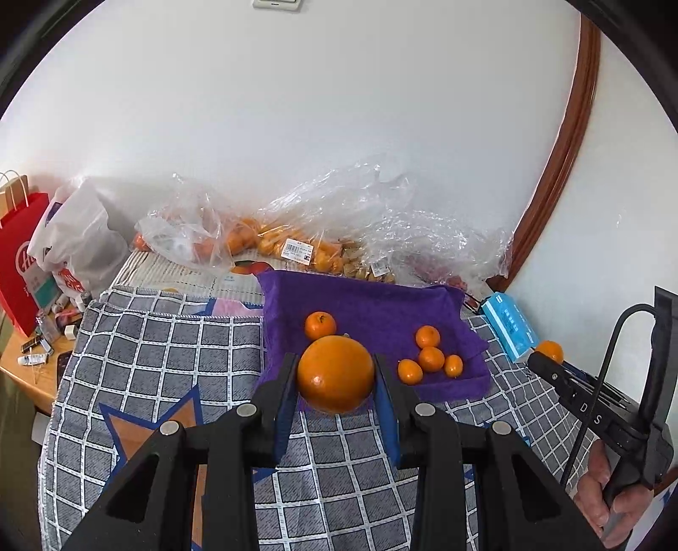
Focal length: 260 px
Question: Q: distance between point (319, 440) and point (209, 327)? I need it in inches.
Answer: 7.9

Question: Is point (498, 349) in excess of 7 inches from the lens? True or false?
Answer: True.

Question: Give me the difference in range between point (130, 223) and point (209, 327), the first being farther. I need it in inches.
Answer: 5.1

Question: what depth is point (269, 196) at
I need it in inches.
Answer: 19.1

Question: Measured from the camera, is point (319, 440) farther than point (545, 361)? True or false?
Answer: True.

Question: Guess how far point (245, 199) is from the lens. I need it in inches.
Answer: 18.8

